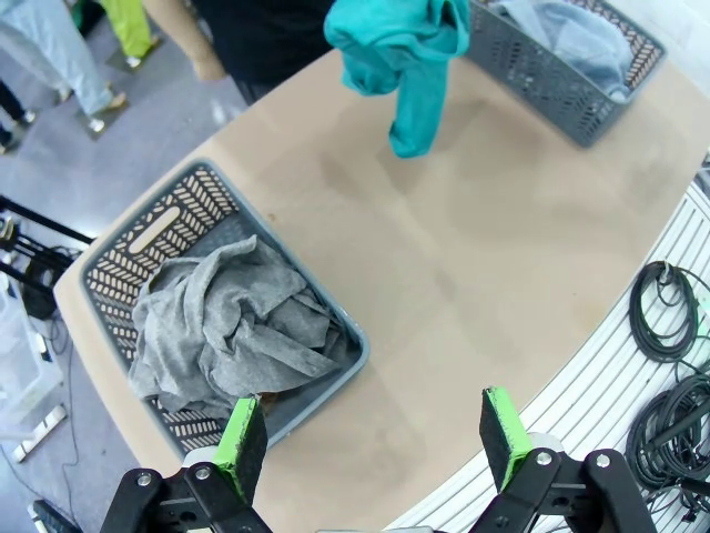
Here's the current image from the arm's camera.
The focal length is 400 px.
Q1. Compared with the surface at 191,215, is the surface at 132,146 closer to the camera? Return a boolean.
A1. false

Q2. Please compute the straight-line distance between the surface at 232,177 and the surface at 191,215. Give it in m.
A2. 0.108 m

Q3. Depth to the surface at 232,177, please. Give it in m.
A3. 0.566 m

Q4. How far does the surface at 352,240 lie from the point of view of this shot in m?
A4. 0.518 m

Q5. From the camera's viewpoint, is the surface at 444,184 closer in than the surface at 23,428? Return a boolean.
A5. true

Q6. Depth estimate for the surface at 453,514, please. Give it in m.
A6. 0.500 m

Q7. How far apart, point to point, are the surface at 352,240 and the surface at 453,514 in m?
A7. 0.422 m

